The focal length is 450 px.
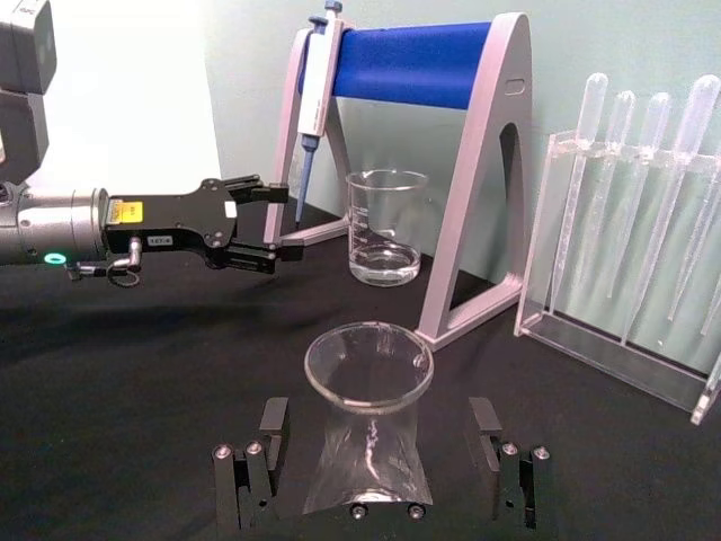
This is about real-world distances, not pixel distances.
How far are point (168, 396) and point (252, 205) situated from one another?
48.9cm

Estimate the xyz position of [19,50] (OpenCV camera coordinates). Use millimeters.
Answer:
(-176, -115, 229)

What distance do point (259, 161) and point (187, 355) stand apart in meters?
0.593

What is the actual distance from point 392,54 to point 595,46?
0.175 m

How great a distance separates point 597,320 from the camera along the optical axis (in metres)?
0.430

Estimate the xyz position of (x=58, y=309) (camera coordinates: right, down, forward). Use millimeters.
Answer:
(-317, 41, 466)

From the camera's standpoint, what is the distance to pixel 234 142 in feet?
3.188

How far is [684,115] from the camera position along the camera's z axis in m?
0.289

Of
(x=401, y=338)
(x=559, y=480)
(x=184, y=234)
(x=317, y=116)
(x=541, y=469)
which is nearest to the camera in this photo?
(x=541, y=469)

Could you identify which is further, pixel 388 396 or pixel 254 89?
pixel 254 89

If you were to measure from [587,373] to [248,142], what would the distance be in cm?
77.5

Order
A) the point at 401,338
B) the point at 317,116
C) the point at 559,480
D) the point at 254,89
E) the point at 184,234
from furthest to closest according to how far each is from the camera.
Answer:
the point at 254,89 → the point at 317,116 → the point at 184,234 → the point at 559,480 → the point at 401,338

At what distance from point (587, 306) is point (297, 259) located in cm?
28.6

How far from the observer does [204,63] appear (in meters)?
0.965

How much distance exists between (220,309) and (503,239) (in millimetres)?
318

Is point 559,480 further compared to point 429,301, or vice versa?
point 429,301

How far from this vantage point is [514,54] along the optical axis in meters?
0.335

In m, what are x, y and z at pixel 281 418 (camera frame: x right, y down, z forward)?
(-0.026, 0.050, 0.149)

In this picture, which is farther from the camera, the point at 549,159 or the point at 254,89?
the point at 254,89

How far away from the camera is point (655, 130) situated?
0.308 metres

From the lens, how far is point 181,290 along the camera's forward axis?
0.502m

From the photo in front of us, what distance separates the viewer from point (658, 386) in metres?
0.353

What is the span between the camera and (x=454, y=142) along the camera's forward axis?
51.5 centimetres
